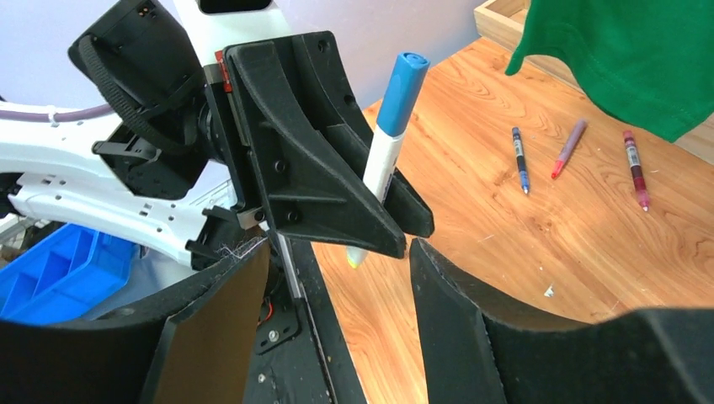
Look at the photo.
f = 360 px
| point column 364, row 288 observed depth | 47.2 cm |
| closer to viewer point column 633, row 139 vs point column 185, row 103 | Point column 185, row 103 |
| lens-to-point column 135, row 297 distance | 65.2 cm |
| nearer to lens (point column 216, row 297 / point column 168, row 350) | Point column 168, row 350 |
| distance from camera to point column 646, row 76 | 22.8 cm |
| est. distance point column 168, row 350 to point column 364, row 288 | 41.7 cm |
